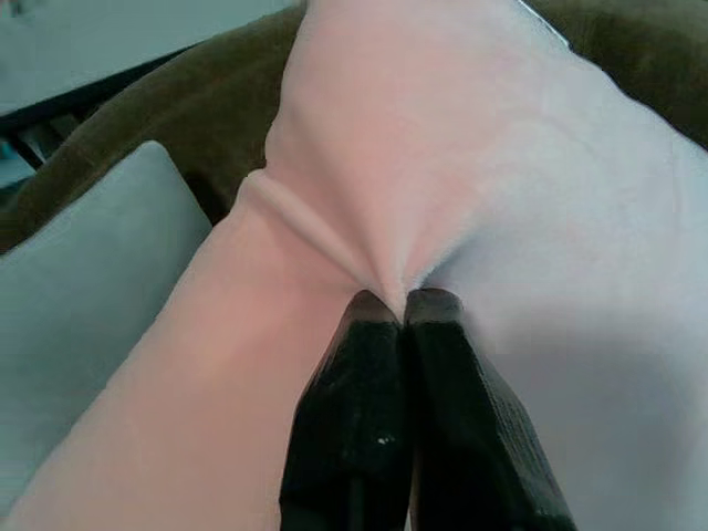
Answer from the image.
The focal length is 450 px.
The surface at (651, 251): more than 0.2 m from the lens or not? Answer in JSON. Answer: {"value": false}
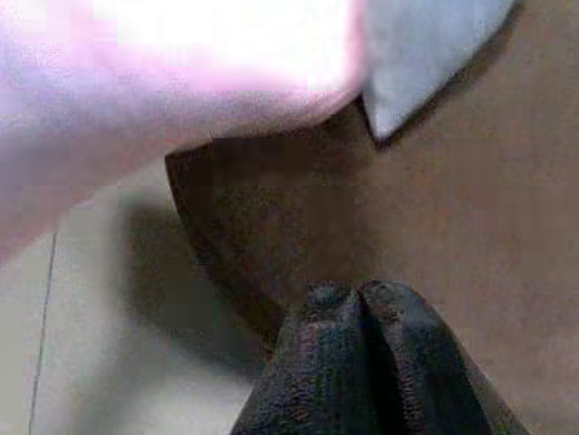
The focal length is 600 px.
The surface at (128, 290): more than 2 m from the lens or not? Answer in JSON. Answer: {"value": false}
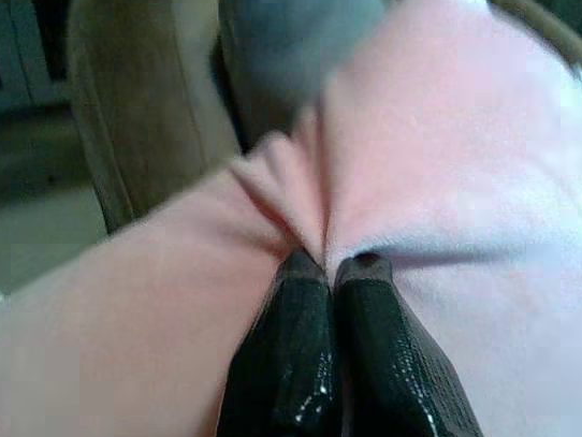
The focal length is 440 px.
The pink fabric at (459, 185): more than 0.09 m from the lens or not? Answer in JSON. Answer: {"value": true}
